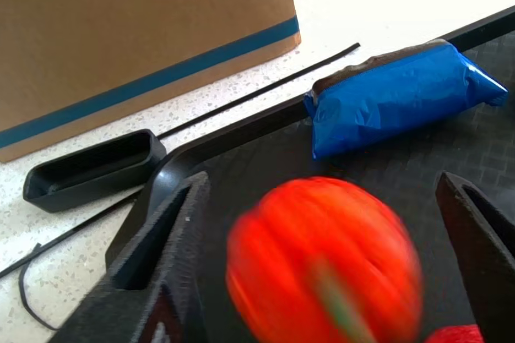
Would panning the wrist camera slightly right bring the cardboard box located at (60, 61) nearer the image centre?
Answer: No
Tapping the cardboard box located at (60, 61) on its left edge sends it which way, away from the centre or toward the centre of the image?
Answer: Toward the centre
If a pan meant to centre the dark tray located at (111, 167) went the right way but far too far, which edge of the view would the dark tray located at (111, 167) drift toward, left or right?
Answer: Right
